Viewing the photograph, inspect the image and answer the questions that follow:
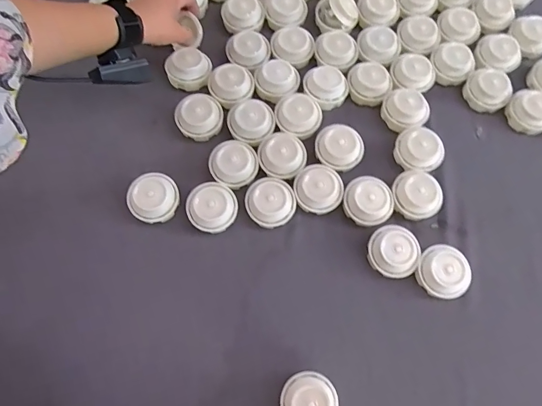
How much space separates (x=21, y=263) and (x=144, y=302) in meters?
0.172

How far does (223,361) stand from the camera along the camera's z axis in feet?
1.634

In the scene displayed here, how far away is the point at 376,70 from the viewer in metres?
0.605

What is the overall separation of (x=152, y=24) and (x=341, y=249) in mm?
434

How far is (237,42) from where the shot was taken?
0.631 metres

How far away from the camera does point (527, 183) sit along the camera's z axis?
564mm

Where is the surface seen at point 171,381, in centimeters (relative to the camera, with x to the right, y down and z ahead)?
(-12.5, 22.5, 51.0)

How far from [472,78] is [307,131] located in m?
0.275

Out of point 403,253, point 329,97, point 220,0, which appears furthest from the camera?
point 220,0

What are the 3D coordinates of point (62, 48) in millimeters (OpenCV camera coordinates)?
(-250, -185, 484)

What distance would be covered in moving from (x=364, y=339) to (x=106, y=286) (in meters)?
0.345

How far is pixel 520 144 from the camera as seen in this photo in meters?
0.599

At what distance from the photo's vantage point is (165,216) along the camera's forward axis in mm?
525

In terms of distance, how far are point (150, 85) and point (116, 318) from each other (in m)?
0.324

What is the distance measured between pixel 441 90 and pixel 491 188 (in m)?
0.177

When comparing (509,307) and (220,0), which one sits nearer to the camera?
(509,307)

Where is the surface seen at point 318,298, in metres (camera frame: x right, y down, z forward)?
(0.059, 0.120, 0.510)

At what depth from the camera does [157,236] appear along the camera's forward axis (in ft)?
1.753

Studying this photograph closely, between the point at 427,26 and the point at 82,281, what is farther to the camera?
the point at 427,26

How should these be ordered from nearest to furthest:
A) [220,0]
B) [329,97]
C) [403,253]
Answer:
[403,253] → [329,97] → [220,0]

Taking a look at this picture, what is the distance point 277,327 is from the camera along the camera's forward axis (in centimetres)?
50.4

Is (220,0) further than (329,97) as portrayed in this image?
Yes

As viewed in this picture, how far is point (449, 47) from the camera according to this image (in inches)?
24.69
